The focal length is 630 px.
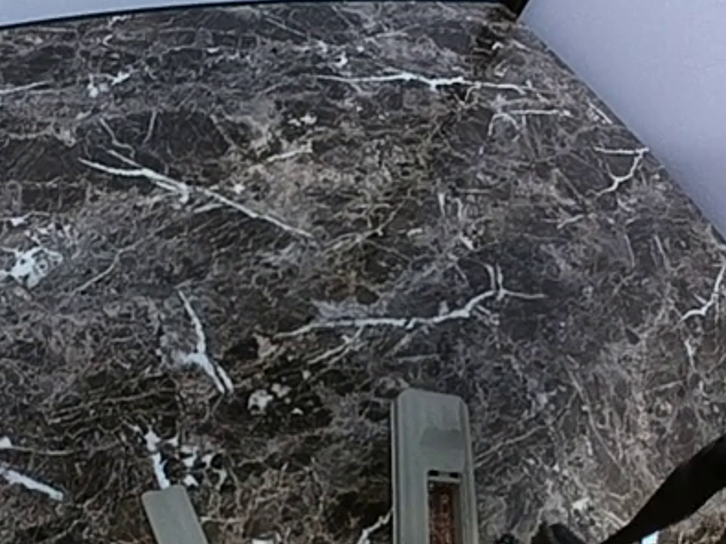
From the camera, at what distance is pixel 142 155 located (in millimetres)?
423

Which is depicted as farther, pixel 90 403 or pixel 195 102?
pixel 195 102

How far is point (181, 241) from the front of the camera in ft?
1.292

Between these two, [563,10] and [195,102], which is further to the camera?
[563,10]

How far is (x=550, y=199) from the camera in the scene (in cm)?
57.8

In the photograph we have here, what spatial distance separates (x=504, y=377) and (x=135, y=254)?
0.260 meters

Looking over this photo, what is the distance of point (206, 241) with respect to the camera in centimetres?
40.1

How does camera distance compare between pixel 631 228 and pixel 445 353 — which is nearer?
pixel 445 353

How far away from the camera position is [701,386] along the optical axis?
510mm

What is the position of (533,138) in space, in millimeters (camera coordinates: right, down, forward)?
(180, -136, 633)

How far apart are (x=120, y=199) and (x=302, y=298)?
0.137 m

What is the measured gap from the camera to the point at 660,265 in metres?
0.590

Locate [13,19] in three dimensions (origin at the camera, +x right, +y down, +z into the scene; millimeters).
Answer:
(-309, -224, 470)

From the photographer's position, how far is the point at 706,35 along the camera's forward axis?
701 millimetres

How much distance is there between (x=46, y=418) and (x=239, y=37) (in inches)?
15.41

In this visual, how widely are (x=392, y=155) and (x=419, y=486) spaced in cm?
28.7

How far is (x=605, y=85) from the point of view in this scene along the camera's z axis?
2.758ft
